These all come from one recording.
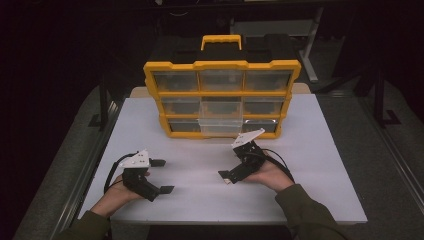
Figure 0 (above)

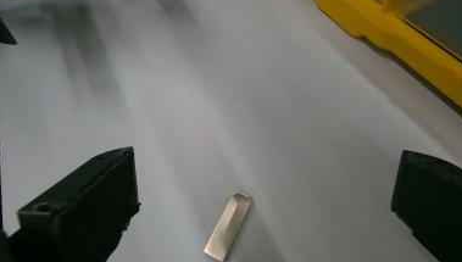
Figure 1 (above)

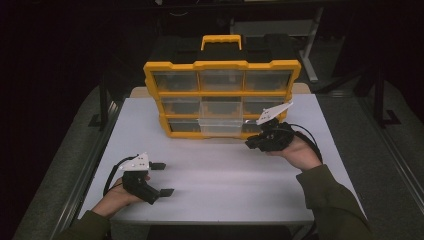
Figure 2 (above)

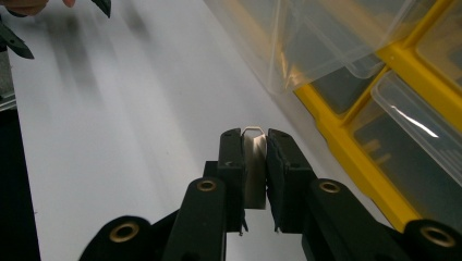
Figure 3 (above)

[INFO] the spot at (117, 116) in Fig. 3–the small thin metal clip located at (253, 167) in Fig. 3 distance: 9 inches.
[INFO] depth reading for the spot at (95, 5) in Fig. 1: 11 inches.
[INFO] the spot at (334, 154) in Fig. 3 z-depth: 9 inches.
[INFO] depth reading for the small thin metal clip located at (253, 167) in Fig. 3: 4 inches.
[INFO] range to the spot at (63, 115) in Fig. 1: 8 inches.
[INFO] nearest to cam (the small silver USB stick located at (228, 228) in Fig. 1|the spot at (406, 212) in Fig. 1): The spot at (406, 212) in Fig. 1.
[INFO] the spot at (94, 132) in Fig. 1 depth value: 8 inches.
